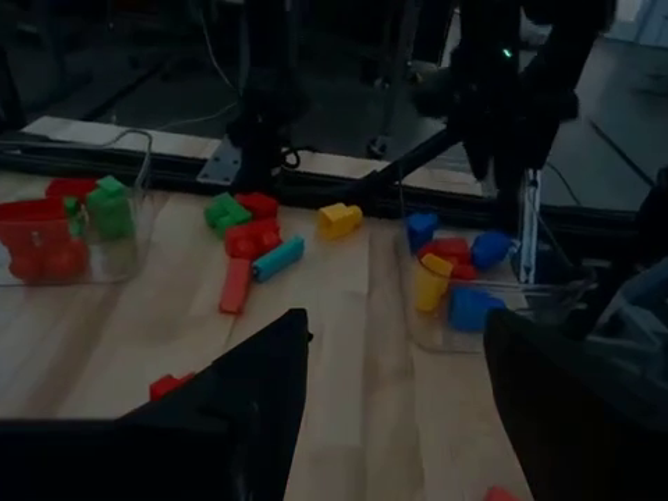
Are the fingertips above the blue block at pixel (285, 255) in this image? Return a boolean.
False

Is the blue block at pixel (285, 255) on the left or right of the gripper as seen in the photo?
Left

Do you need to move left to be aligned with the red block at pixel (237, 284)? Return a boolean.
True

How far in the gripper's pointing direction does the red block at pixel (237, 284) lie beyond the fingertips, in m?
Approx. 0.347 metres

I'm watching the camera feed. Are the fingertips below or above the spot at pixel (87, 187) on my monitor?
Below

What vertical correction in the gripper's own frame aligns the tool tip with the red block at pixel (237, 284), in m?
0.140 metres down

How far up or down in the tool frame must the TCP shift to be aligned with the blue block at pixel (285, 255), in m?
0.126 metres down

